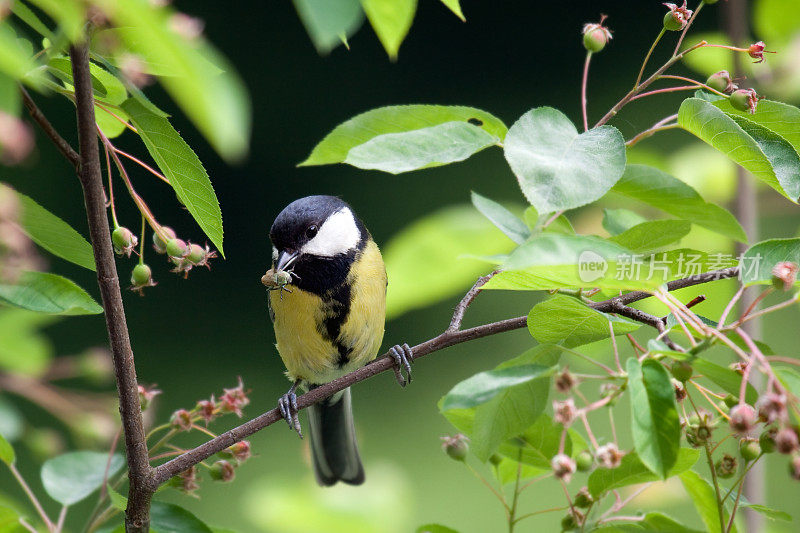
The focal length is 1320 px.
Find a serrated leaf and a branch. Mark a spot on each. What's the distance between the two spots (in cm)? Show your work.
Serrated leaf: pixel (397, 125), depth ≈ 53.9 cm
Branch: pixel (388, 363), depth ≈ 56.3 cm
Gap in the image plane ≈ 9.9 cm
Depth gap = 56.3 - 53.9 = 2.4 cm
Distance = √(gap in the image plane² + depth gap²) = √(9.9² + 2.4²) = 10.2 cm
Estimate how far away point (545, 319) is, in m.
0.491
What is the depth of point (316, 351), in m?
0.779
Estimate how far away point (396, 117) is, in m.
0.538
